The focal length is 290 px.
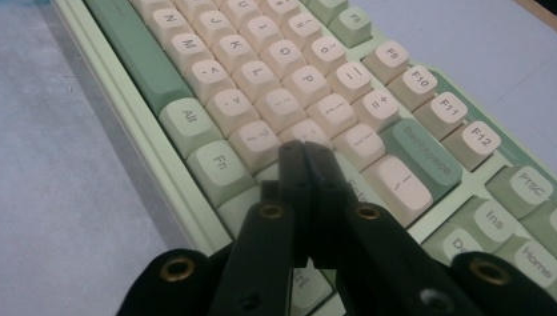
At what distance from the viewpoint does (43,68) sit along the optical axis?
14.3cm

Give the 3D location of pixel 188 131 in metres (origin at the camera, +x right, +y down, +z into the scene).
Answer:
(-0.034, -0.010, 0.110)

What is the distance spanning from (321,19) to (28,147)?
15.3 cm

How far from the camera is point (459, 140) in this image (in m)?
0.129

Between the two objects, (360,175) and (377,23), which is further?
(377,23)

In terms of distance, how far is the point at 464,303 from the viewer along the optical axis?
0.048 metres

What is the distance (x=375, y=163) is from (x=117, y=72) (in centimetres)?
11.7

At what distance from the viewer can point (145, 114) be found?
0.118m

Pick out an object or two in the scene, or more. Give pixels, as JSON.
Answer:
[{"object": "Enter", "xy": [359, 183]}]

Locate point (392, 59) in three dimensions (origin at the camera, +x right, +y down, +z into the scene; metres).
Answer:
(0.056, -0.049, 0.143)

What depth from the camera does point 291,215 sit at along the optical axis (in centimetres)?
7.1

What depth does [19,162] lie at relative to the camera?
11.9 centimetres

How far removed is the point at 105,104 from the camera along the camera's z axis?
0.140 metres

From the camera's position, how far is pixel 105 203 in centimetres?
11.8

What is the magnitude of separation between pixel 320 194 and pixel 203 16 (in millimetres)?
112

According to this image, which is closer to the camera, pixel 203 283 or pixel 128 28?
pixel 203 283

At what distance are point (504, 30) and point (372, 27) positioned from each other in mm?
184

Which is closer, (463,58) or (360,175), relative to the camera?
(360,175)
